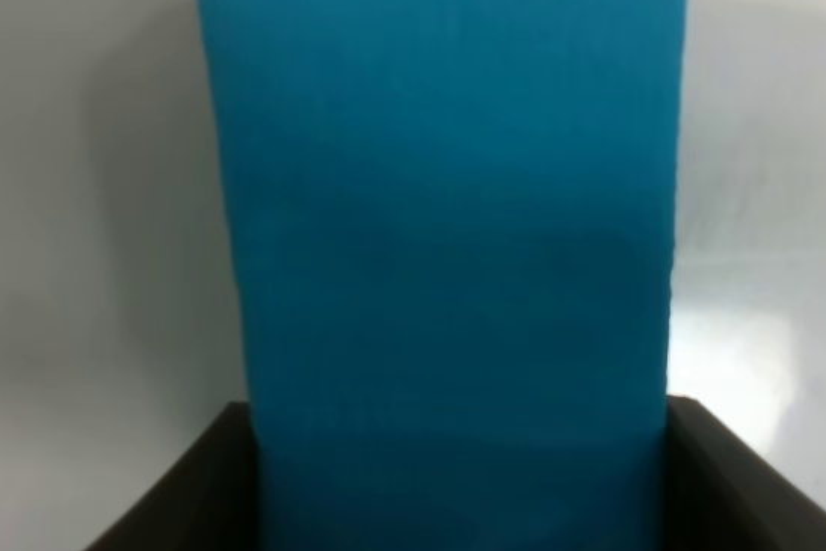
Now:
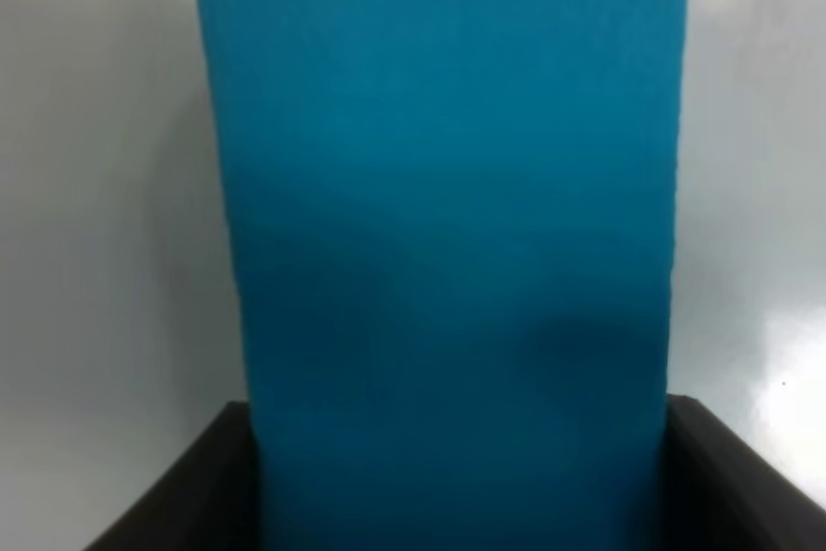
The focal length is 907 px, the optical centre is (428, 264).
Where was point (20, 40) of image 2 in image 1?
out of view
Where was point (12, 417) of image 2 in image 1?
out of view
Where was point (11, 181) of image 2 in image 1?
out of view
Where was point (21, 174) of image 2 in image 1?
out of view
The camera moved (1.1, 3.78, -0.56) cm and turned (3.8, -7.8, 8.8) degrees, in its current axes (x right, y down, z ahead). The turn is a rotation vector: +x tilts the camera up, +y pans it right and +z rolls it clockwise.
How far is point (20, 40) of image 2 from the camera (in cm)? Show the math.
Same point in image 1: out of view, so can't triangulate
Estimated depth ≈ 15.4 cm
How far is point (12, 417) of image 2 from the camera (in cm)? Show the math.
Same point in image 1: out of view, so can't triangulate
Estimated depth ≈ 15.9 cm
